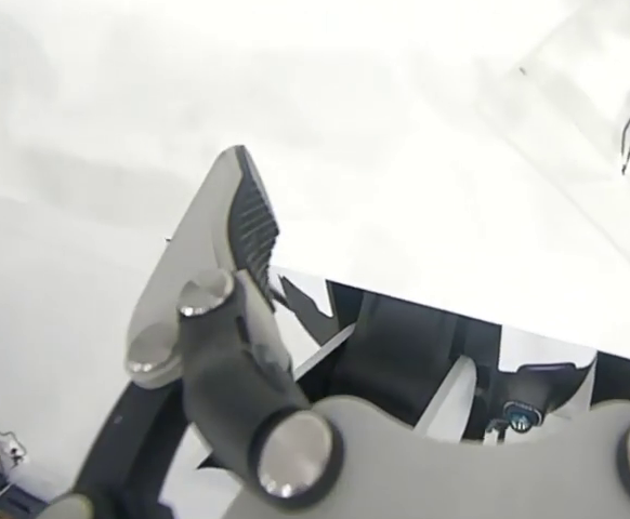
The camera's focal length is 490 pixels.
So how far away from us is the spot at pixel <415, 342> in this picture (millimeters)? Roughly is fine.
799

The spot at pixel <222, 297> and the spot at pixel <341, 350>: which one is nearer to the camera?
spot at pixel <222, 297>

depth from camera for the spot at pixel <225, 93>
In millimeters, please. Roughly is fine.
269

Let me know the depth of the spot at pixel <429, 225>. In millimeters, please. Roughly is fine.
251

